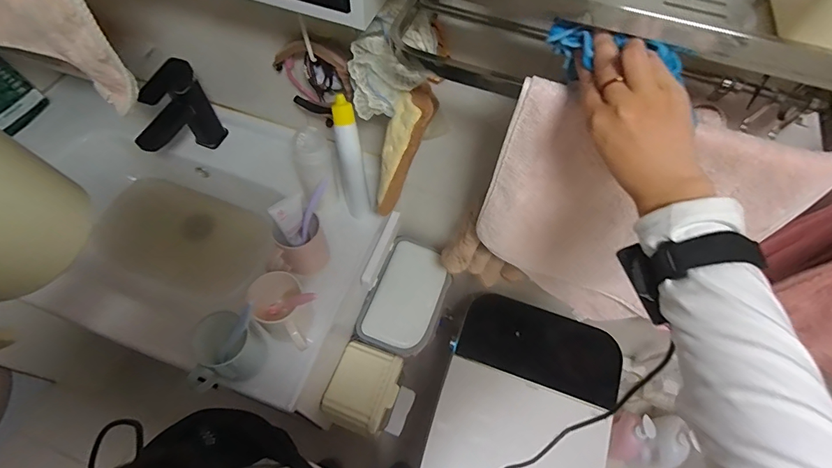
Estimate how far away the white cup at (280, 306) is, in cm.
63.6
